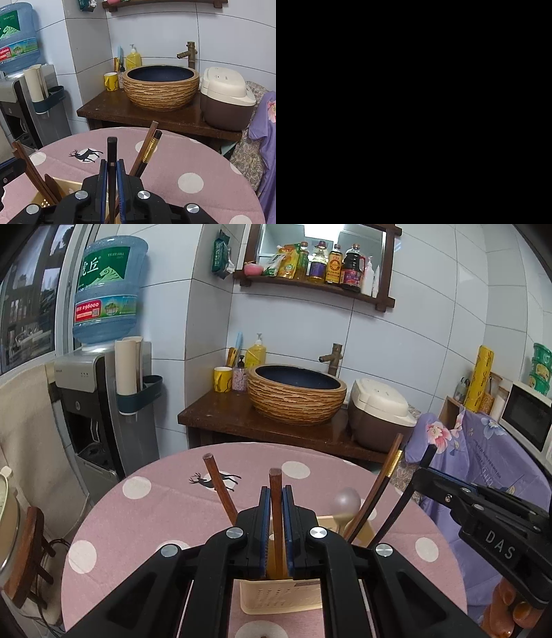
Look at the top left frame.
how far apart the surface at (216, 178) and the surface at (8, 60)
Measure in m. Around 0.979 m
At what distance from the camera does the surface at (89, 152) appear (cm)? Around 49.3 cm
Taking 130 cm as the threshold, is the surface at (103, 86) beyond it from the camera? Nope
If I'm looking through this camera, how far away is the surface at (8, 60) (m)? Around 0.567 m
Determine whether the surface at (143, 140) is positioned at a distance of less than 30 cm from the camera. Nope
